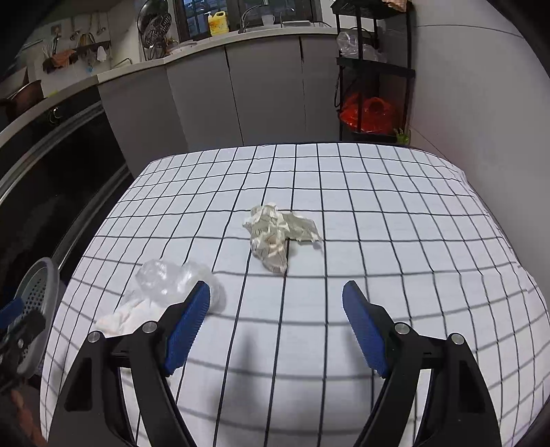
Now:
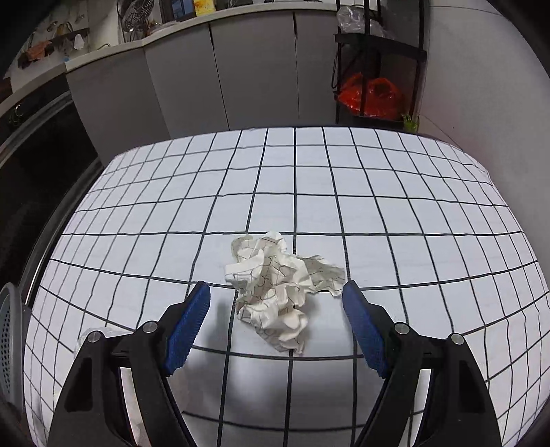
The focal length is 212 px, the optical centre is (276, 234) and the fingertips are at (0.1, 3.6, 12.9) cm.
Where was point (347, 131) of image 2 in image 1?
[335, 145]
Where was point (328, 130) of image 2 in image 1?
[321, 145]
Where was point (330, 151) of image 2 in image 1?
[321, 161]
